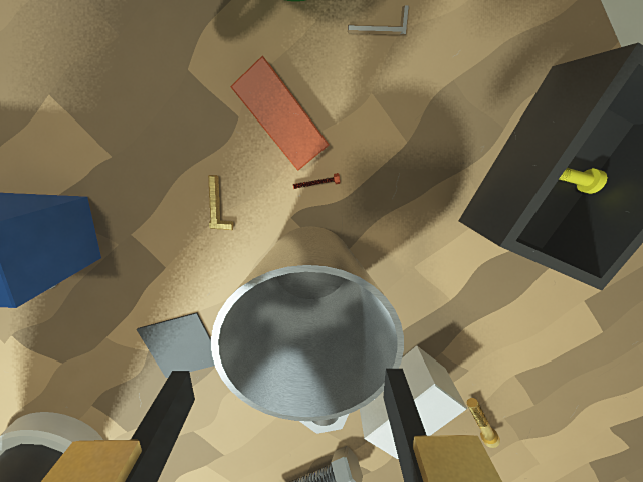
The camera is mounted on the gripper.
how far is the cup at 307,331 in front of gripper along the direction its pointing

About 8.7 centimetres, forward only.

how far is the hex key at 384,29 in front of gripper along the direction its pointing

About 12.1 centimetres, forward only.

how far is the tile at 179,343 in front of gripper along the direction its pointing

About 12.1 centimetres, forward only.

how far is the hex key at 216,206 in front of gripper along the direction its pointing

About 11.8 centimetres, forward only.

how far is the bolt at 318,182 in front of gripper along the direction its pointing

About 11.9 centimetres, forward only.

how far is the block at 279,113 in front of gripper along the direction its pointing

About 11.1 centimetres, forward only.

